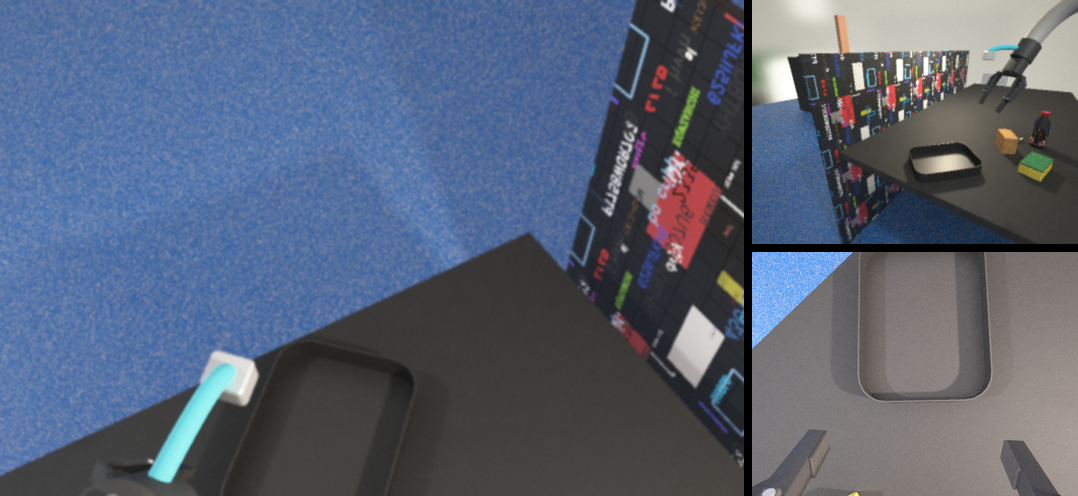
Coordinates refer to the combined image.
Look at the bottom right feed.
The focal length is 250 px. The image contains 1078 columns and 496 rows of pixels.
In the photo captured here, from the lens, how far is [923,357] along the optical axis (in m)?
0.36

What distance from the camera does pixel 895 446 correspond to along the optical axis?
353mm

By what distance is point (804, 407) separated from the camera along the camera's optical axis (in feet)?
1.20

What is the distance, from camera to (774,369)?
37.5 cm

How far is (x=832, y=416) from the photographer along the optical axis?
362 millimetres

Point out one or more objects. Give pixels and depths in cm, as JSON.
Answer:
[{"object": "tray", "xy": [923, 326], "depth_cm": 37.1}]

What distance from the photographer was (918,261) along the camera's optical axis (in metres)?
0.38

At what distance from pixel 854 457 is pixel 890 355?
0.15 m

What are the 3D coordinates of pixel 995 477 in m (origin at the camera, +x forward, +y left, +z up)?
(0.342, -0.109, -0.139)

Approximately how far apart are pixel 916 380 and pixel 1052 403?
0.19 metres

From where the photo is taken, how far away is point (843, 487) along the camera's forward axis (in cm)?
34.9

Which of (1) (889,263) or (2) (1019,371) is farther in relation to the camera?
(1) (889,263)

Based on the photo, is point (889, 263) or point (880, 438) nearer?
point (880, 438)

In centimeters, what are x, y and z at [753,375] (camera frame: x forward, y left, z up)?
(37.5, 23.8, -0.3)

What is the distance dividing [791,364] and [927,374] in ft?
0.66

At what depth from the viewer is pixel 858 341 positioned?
33.7 cm

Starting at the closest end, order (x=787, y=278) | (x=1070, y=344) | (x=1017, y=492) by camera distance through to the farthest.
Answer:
(x=1017, y=492)
(x=1070, y=344)
(x=787, y=278)

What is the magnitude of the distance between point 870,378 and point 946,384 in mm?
108
